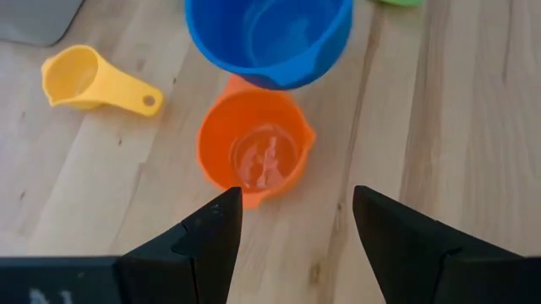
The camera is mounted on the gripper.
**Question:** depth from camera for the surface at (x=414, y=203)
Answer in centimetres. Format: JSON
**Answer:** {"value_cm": 21.5}

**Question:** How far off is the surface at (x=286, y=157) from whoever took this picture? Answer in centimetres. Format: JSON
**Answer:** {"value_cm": 24.1}

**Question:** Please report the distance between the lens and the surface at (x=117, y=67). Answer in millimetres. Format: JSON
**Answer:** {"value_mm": 307}

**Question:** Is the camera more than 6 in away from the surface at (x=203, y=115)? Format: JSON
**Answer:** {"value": true}

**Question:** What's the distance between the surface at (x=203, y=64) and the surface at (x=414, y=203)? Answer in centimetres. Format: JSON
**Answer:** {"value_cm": 24.0}

